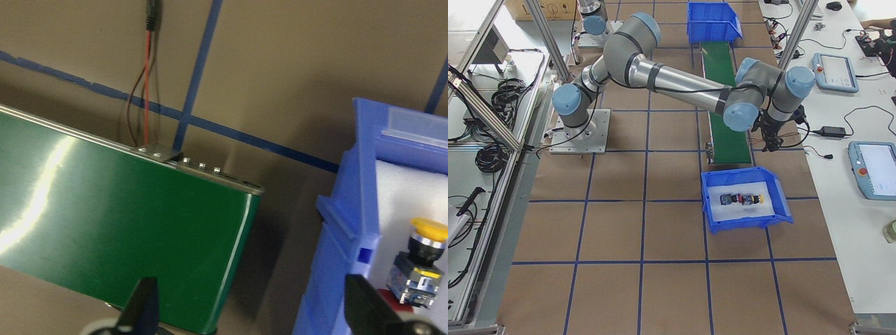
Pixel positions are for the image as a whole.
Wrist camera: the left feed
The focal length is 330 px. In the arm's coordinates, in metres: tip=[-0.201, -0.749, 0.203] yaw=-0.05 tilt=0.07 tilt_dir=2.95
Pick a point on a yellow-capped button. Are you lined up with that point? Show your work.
Yellow-capped button: at (421, 260)
Where the gripper would land: (249, 216)
Gap right in the picture ≈ 0.158 m
Gap up in the picture ≈ -0.046 m
Picture right, in the arm's axes = (cos(yaw), sin(yaw)) = (cos(-0.05), sin(-0.05)) = (0.999, -0.050)
Picture up, in the arm's axes = (-sin(yaw), cos(yaw)) = (0.050, 0.999)
Move = gap right · picture right + gap up · picture up = 0.158 · (0.999, -0.050) + (-0.046) · (0.050, 0.999) = (0.156, -0.054) m
Goal = tip + move = (-0.201, -0.749) + (0.156, -0.054) = (-0.045, -0.803) m
Length of the move = √(0.156² + (-0.054)²) = 0.165 m
Lined up (within 0.02 m)? 0.165 ≥ 0.02, so no
